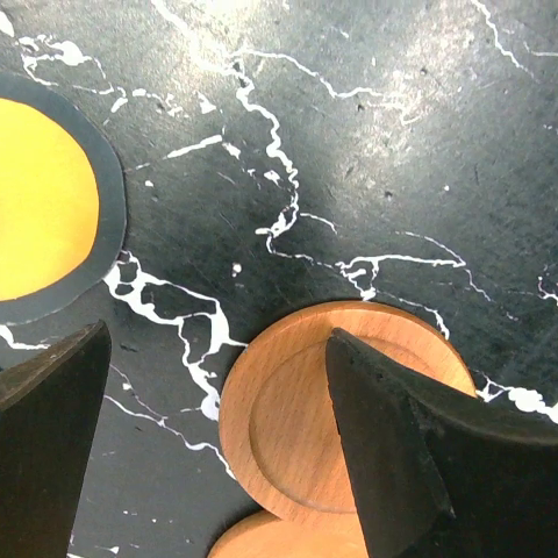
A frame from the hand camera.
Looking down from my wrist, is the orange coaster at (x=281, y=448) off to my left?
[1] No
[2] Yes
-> [1] No
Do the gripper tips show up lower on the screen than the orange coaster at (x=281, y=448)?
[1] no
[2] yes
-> [1] no
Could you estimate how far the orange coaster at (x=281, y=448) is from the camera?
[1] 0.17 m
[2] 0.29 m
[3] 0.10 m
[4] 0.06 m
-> [1] 0.17 m
